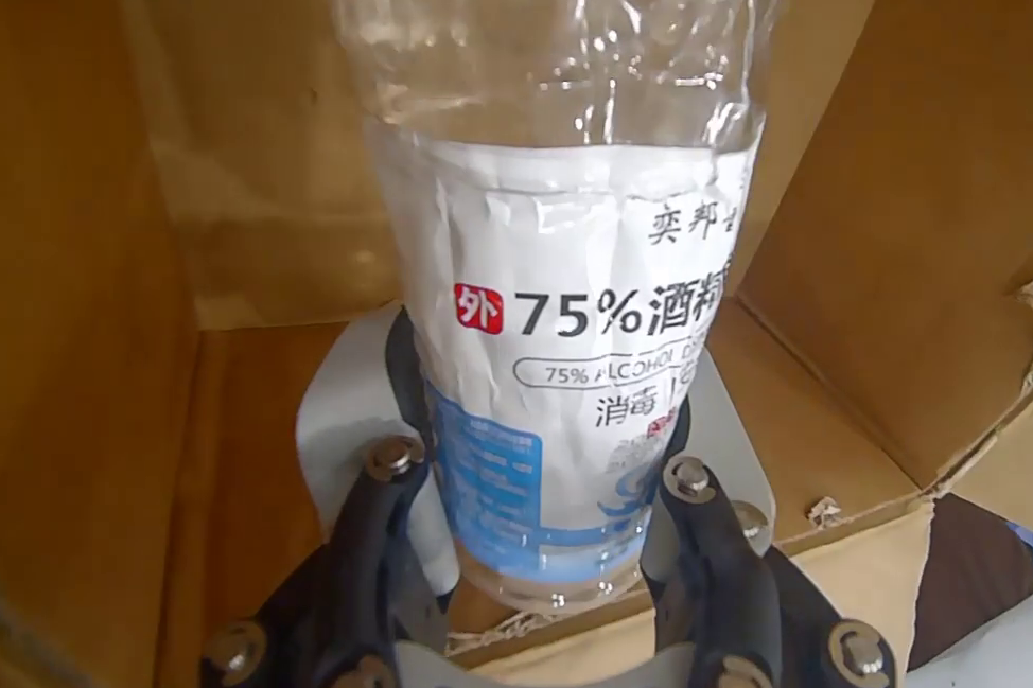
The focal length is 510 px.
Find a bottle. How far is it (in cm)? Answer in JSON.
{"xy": [567, 214], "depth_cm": 6.4}
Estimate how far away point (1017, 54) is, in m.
0.170
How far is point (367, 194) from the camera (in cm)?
20.3
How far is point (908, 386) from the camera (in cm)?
22.2
